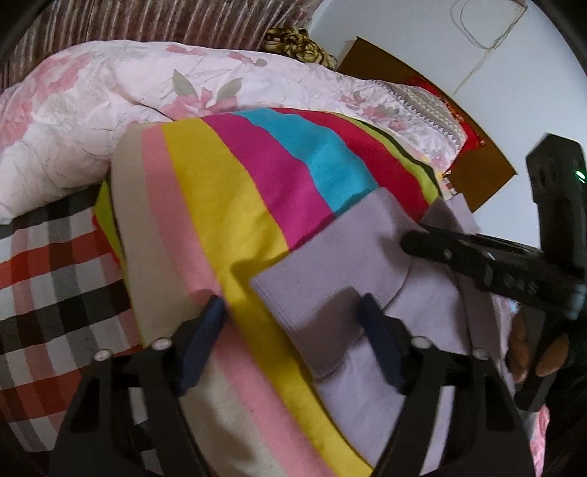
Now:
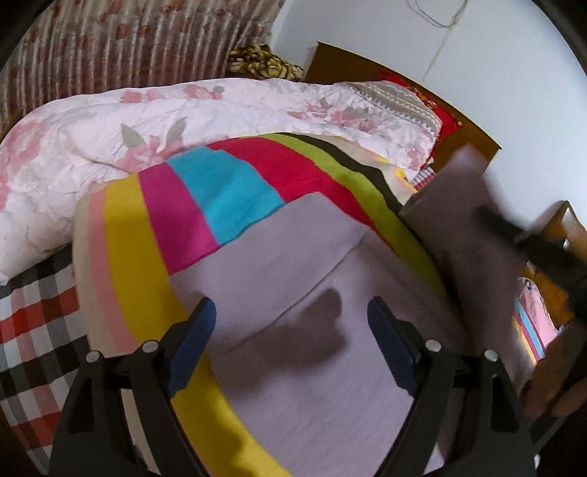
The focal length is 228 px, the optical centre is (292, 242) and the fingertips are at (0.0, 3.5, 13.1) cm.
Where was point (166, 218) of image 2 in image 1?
[258, 164]
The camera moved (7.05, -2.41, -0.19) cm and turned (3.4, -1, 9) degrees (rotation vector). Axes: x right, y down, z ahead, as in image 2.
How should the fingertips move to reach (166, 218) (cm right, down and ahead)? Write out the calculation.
In image 1: (258, 164)
Lens distortion: too large to triangulate
Estimated depth ≈ 15.9 cm
Right of the camera ≈ -9.9 cm
Down from the camera ≈ -1.9 cm
From the fingertips = (right, down, depth) - fingertips = (-9.9, -1.9, 15.9) - (0.0, 3.5, 13.1) = (-9.9, -5.4, 2.8) cm
Between the fingers? no
